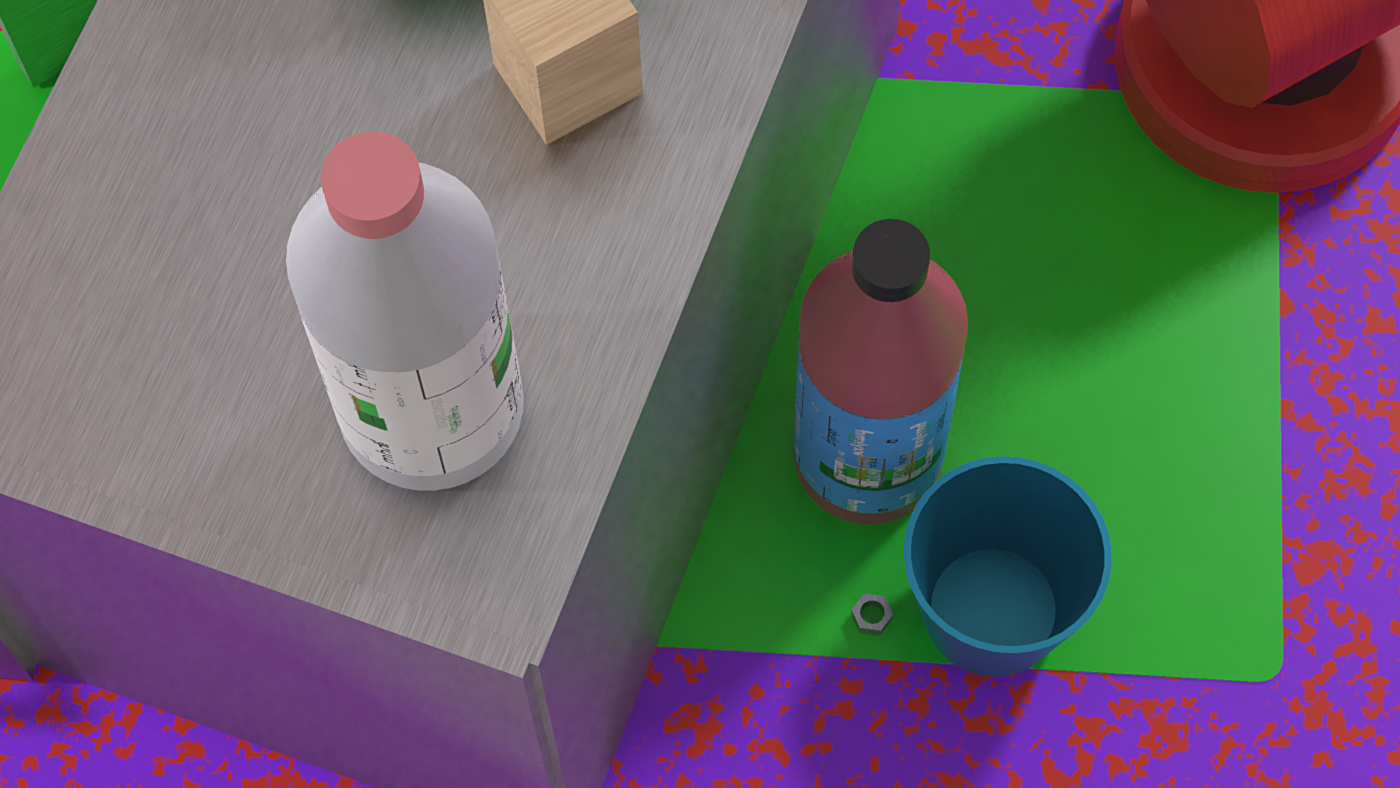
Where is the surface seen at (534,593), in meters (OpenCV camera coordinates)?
(-0.058, 0.070, 1.007)

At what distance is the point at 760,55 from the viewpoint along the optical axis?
1087mm

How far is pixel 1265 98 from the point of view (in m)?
1.271

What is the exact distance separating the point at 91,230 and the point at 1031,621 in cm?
46.0

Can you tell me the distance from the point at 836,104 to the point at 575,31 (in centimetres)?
27.2

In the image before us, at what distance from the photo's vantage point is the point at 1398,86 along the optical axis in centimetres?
134.3

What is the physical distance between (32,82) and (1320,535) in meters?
0.645

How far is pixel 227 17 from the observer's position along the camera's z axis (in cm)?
109.6

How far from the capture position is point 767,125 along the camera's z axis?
3.611 ft

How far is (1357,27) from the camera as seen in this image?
1252mm

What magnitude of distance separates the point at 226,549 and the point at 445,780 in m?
0.216

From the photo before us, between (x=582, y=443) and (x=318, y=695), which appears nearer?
(x=582, y=443)

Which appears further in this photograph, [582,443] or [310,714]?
[310,714]

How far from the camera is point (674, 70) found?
42.71 inches

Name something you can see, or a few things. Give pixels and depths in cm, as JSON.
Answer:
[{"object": "block", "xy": [566, 58], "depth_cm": 102.5}, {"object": "bottle", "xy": [877, 375], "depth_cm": 115.3}]

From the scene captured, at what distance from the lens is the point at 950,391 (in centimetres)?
119.4

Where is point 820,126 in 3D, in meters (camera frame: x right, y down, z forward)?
(0.052, -0.116, 1.246)

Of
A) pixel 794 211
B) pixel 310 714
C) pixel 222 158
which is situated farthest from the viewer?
pixel 794 211
